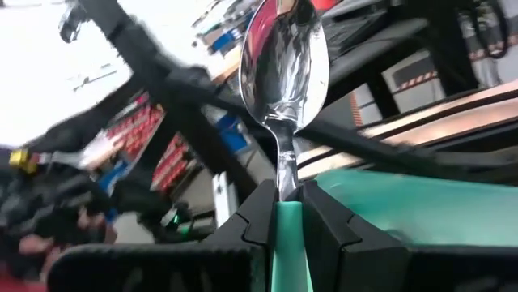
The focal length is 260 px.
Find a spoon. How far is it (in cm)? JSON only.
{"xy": [285, 63], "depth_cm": 11.6}
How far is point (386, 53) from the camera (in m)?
0.57
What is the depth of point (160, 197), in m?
0.50
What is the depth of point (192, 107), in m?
0.30
